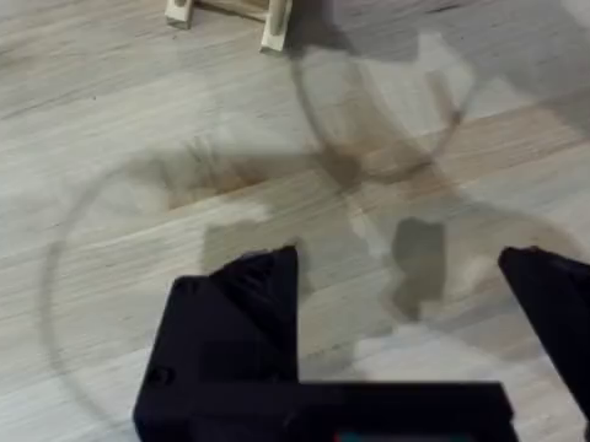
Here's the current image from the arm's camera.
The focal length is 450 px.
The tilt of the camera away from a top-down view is 9 degrees.
